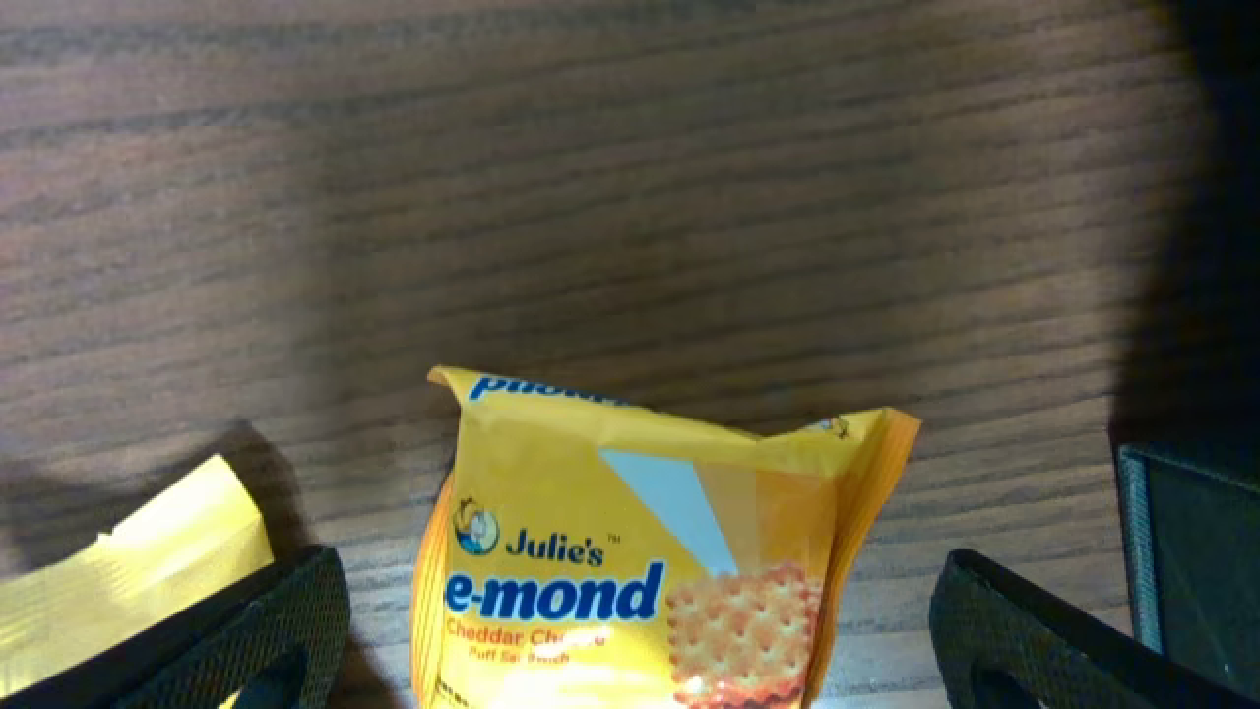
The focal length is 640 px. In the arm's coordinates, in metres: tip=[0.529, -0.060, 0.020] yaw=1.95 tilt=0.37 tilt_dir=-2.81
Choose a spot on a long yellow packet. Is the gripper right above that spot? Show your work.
Long yellow packet: at (644, 534)
Where the gripper would land: (628, 578)
Gap right in the image ≈ 0.003 m
Gap up in the image ≈ 0.007 m
Image right, in the arm's axes = (cos(yaw), sin(yaw)) = (cos(1.95), sin(1.95)) = (-0.370, 0.929)
Image up, in the arm's axes = (-sin(yaw), cos(yaw)) = (-0.929, -0.370)
Move = gap right × image right + gap up × image up = 0.003 × (-0.370, 0.929) + 0.007 × (-0.929, -0.370) = (-0.008, 0.000) m
Goal = tip + move = (0.529, -0.060) + (-0.008, 0.000) = (0.521, -0.060) m
Distance to move = √((-0.008)² + 0.000²) = 0.008 m
Lined up (within 0.02 m)? 0.008 < 0.02, so yes
